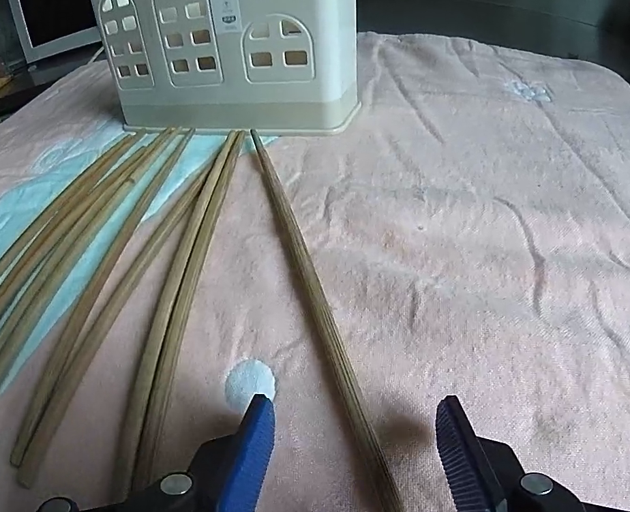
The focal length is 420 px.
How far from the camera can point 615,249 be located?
170 millimetres

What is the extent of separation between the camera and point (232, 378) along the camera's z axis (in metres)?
0.146

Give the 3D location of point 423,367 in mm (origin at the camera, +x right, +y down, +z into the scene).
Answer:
(38, 39, 140)

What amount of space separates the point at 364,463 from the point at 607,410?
90mm

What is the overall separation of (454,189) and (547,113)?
0.153 metres

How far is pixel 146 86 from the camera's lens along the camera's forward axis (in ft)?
0.920

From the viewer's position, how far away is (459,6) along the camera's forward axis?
71.0 centimetres

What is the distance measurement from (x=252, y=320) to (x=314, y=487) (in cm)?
7.0

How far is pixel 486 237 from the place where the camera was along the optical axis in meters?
0.181

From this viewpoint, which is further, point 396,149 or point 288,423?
point 396,149

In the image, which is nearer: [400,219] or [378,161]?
[400,219]

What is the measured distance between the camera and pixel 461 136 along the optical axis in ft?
0.833

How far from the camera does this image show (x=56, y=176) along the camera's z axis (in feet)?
0.916

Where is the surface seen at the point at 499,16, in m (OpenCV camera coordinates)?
(0.337, -0.473, 0.655)

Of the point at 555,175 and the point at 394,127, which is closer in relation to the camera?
the point at 555,175

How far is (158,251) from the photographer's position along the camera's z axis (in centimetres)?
20.0

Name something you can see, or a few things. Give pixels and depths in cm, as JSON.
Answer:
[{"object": "towel", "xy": [524, 246], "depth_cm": 17.6}, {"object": "counter", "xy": [628, 73], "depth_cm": 44.7}]

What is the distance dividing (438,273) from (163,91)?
0.233 metres
